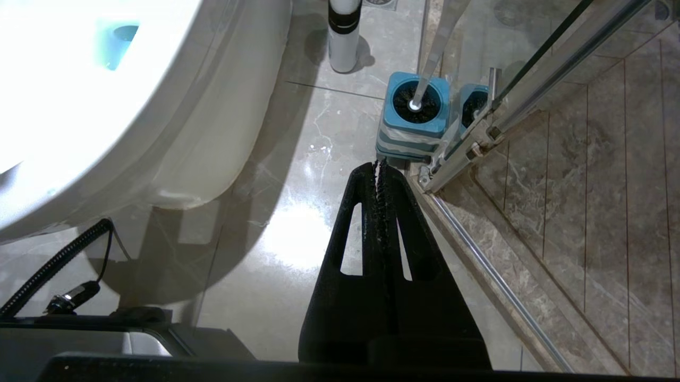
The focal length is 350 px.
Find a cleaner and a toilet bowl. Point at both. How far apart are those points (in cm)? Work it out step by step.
Cleaner: at (338, 16), depth ≈ 59.7 cm
Toilet bowl: at (138, 78), depth ≈ 30.4 cm
Gap in the image plane ≈ 26.9 cm
Depth gap = 59.7 - 30.4 = 29.3 cm
Total distance = √(gap in the image plane² + depth gap²) = √(26.9² + 29.3²) = 39.8 cm
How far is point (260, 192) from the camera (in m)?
0.682
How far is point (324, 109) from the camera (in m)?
0.735
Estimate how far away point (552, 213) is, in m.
0.655
